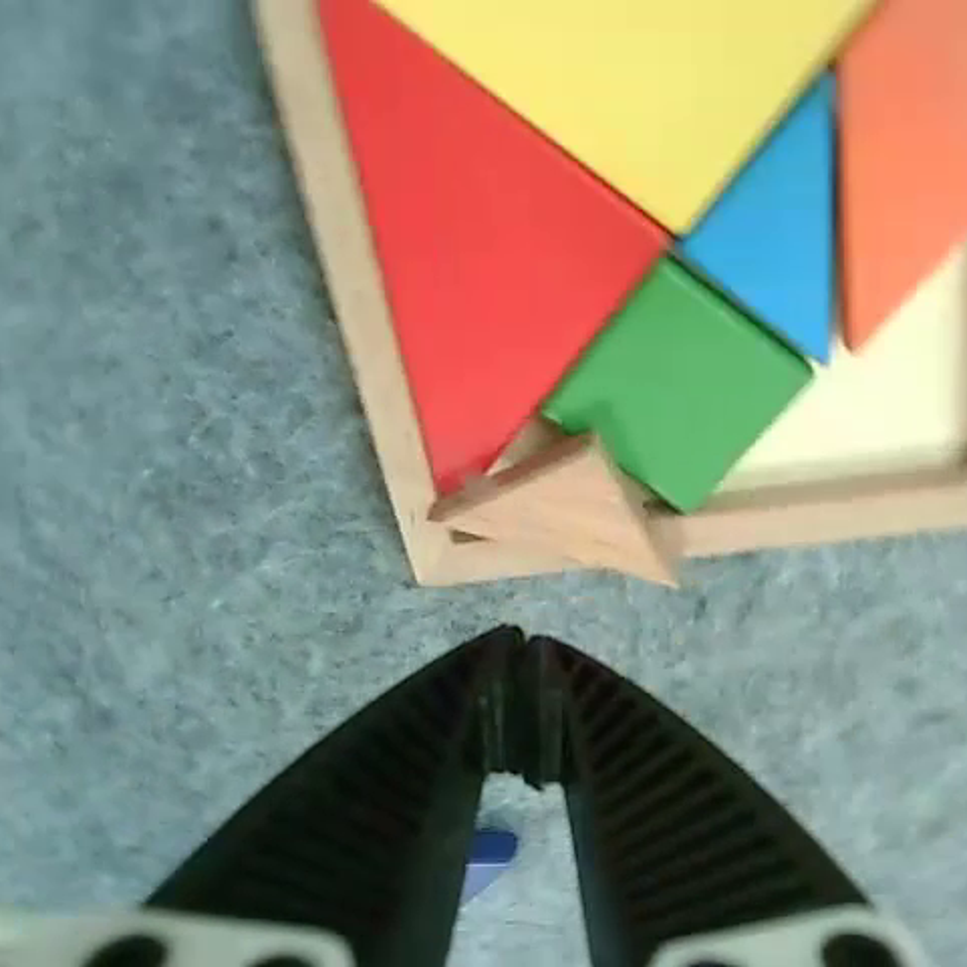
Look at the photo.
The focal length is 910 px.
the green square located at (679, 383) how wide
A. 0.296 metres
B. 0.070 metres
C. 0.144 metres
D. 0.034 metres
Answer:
D
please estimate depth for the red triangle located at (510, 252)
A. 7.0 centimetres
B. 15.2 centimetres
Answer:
B
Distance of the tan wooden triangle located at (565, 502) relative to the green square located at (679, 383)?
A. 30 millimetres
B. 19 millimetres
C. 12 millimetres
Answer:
A
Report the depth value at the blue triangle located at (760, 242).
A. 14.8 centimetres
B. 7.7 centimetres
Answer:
A
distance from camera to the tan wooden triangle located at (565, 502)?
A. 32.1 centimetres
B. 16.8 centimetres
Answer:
B
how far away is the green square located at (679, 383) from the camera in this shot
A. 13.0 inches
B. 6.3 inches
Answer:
B
